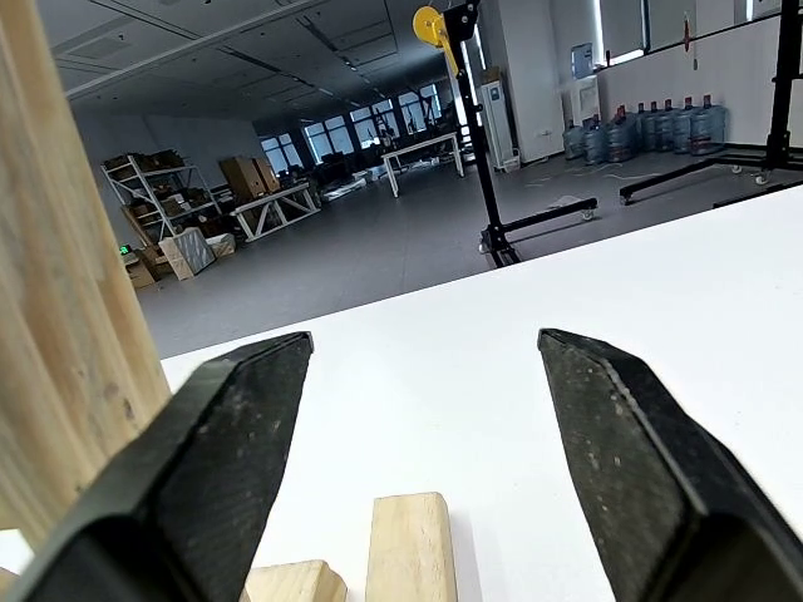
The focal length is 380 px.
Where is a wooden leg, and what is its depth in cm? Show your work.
Location: (410, 561)
Endpoints: (370, 547), (451, 547)
Apparent size = 451 - 370 = 81 px
Actual size: about 3.7 cm
Depth = focal length * actual size / apparent size = 380 * 3.7 / 81 = 17.4 cm
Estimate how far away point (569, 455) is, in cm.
8.6
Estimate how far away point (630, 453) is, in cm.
6.0
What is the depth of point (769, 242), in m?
0.33
